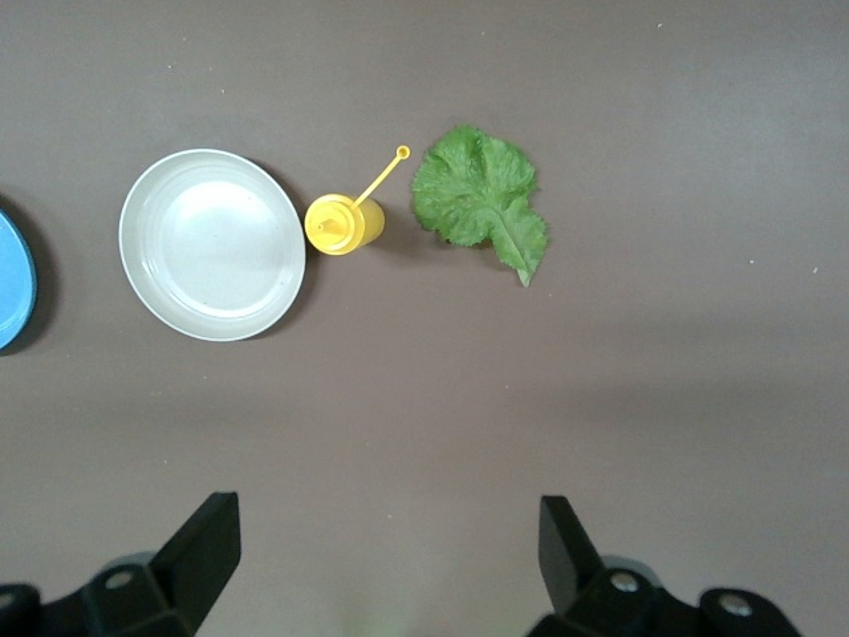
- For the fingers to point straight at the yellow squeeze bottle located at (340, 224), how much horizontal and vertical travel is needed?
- 5.3 centimetres to the left / 10.5 centimetres up
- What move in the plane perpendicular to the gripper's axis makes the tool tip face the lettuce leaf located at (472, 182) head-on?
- 5.9 centimetres to the right / 15.6 centimetres up
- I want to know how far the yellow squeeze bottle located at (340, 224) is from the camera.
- about 39.0 centimetres
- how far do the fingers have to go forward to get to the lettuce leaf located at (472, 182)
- about 36.7 centimetres
